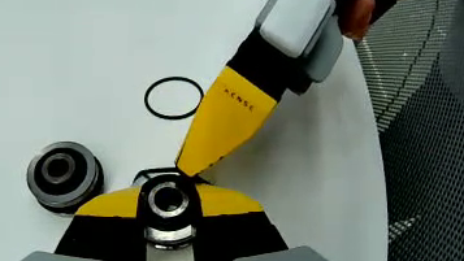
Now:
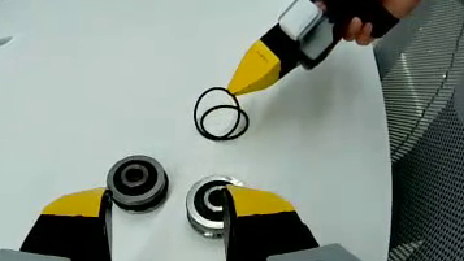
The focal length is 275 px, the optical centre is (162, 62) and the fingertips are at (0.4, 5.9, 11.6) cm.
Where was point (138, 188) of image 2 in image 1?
[63, 185]
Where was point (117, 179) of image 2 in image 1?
[38, 174]
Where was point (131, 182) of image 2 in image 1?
[55, 177]
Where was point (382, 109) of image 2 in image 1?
[365, 91]
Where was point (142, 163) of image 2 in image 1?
[68, 152]
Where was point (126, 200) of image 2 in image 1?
[51, 201]
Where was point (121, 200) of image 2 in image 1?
[45, 201]
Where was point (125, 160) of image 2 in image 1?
[49, 148]
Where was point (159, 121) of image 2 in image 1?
[100, 103]
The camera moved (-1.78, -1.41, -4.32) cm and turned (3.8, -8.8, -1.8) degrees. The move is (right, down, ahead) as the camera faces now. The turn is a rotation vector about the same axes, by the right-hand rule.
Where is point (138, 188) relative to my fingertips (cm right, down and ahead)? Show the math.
In image 1: (63, 185)
Lens distortion: too large to triangulate
Depth ≈ 17.1 cm
Right of the camera ≈ -1.6 cm
Down from the camera ≈ 8.5 cm
Offset = (right, down, depth) − fingertips = (-1.6, 8.5, 17.1) − (0.4, 5.9, 11.6) = (-2.0, 2.6, 5.5) cm
Is that point where the fingertips would close? no
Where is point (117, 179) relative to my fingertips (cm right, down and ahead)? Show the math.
In image 1: (38, 174)
Lens distortion: too large to triangulate
Depth ≈ 17.9 cm
Right of the camera ≈ -3.2 cm
Down from the camera ≈ 8.2 cm
Offset = (right, down, depth) − fingertips = (-3.2, 8.2, 17.9) − (0.4, 5.9, 11.6) = (-3.6, 2.3, 6.3) cm
Is that point where the fingertips would close? no
